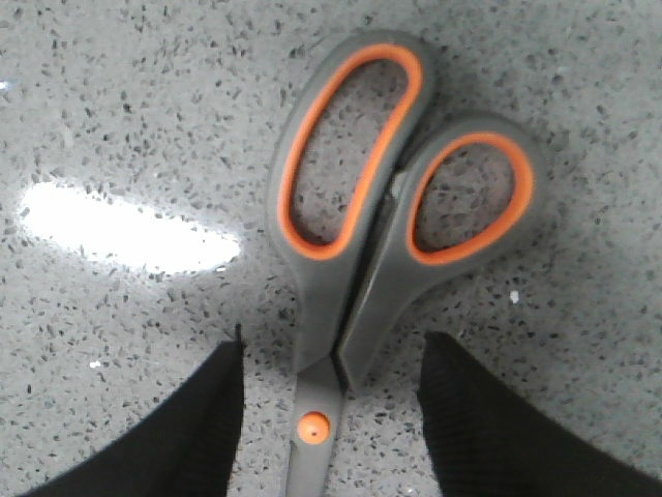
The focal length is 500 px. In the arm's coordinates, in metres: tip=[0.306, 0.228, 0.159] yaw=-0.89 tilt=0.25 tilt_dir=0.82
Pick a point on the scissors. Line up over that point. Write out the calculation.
Scissors: pixel (341, 331)
Going straight down, the gripper lands at: (340, 330)
Gap right in the picture ≈ 0.001 m
Gap up in the picture ≈ -0.001 m
Picture right, in the arm's axes = (cos(yaw), sin(yaw)) = (cos(-0.89), sin(-0.89)) = (0.629, -0.777)
Picture up, in the arm's axes = (-sin(yaw), cos(yaw)) = (0.777, 0.629)
Move = gap right × picture right + gap up × picture up = 0.001 × (0.629, -0.777) + (-0.001) × (0.777, 0.629) = (0.000, -0.001) m
Goal = tip + move = (0.306, 0.228) + (0.000, -0.001) = (0.306, 0.227) m
Distance to move = √(0.000² + (-0.001)²) = 0.001 m
Lined up already (within 0.02 m)? 0.001 < 0.02, so yes
